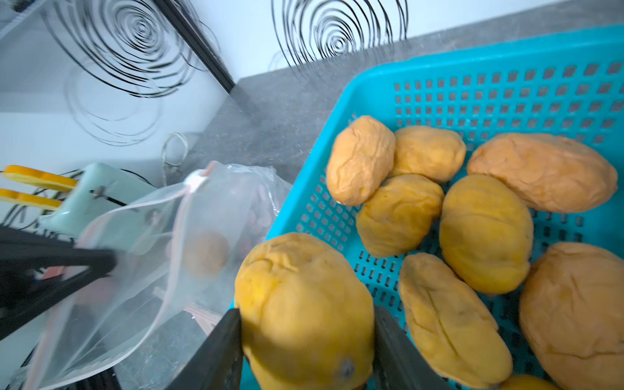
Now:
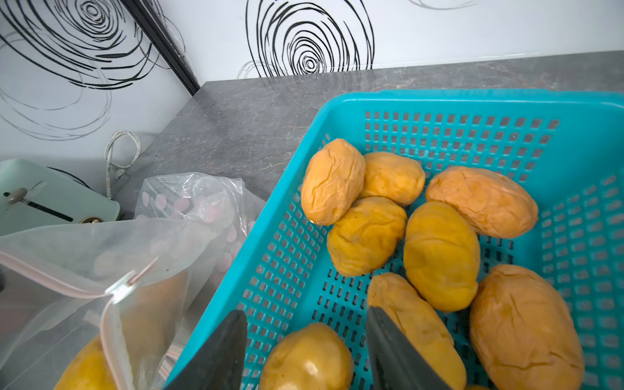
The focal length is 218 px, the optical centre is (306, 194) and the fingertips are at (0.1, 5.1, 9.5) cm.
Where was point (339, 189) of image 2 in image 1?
[364, 168]
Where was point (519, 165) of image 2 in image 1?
[591, 124]
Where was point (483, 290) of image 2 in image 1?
[537, 271]
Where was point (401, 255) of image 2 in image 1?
[437, 234]
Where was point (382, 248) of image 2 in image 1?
[415, 228]
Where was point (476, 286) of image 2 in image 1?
[527, 267]
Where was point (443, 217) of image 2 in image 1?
[484, 190]
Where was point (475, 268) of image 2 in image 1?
[526, 246]
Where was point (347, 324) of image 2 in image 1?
[380, 305]
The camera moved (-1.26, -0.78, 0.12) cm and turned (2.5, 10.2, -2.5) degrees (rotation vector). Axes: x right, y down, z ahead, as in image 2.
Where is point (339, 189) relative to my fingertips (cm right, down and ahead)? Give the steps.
In image 1: (364, 168)
Lens distortion: small
Without the rotation = (364, 168) rotated by (-2.5, -10.2, 2.5) degrees = (325, 180)
Disparity in x = 325 − 339 = -14 px
Pixels from centre = 325 − 306 = 19 px
Depth = (focal length × move right − pixels from centre × move ahead) / disparity = (218 × (-1.26) − 19 × 0.12) / (-14) = (-274.68 − 2.28) / (-14) = -276.96 / (-14) = 19.8 cm
Right of the camera ≈ 3.0 cm
Down from the camera ≈ -0.3 cm
Offset = (right, down, depth) − fingertips = (3.0, -0.3, 19.8) − (0.1, 5.1, 9.5) = (2.9, -5.4, 10.3) cm
Would closing now pinch that exact spot? no
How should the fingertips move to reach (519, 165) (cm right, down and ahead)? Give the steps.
In image 1: (591, 124)
Lens distortion: small
Without the rotation = (591, 124) rotated by (-2.5, -10.2, 2.5) degrees = (505, 155)
Disparity in x = 505 − 519 = -14 px
Pixels from centre = 505 − 306 = 199 px
Depth = (focal length × move right − pixels from centre × move ahead) / disparity = (218 × (-1.26) − 199 × 0.12) / (-14) = (-274.68 − 23.88) / (-14) = -298.56 / (-14) = 21.3 cm
Right of the camera ≈ 20.9 cm
Down from the camera ≈ -2.6 cm
Offset = (right, down, depth) − fingertips = (20.9, -2.6, 21.3) − (0.1, 5.1, 9.5) = (20.8, -7.7, 11.8) cm
Would closing now pinch that exact spot? no
